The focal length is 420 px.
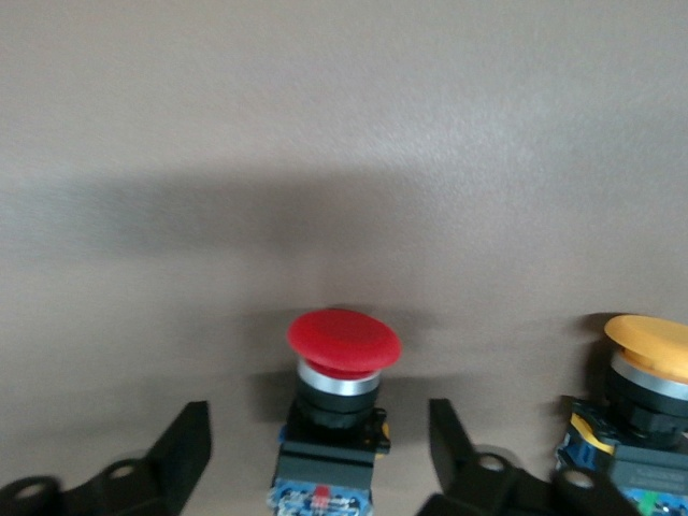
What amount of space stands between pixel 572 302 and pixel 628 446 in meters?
0.051

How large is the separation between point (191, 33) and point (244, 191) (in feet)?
0.181

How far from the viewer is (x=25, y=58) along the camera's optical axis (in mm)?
141

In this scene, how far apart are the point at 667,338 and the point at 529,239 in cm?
5.6

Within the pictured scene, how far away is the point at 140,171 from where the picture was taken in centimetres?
14.8

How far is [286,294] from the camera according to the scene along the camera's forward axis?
156mm

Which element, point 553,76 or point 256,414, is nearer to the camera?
point 553,76

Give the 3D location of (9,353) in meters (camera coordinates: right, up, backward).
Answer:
(-0.132, -0.036, -0.161)

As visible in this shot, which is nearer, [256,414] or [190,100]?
[190,100]

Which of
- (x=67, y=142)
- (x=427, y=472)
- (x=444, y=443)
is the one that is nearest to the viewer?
(x=444, y=443)

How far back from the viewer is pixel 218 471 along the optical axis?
17.0 cm

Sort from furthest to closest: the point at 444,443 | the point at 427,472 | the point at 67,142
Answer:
1. the point at 427,472
2. the point at 67,142
3. the point at 444,443

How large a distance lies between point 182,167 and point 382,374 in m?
0.107

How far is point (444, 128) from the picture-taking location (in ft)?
0.474

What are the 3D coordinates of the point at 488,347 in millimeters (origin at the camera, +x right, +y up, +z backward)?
(54, -34, -159)

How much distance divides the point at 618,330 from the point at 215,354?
0.487 ft

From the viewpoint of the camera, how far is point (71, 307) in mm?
157

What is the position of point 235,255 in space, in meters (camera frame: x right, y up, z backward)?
(-0.041, 0.002, -0.153)

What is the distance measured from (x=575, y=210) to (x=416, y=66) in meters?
0.077

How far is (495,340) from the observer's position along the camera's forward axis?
159 mm

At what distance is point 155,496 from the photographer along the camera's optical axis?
0.090 meters

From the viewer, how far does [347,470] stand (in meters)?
0.139
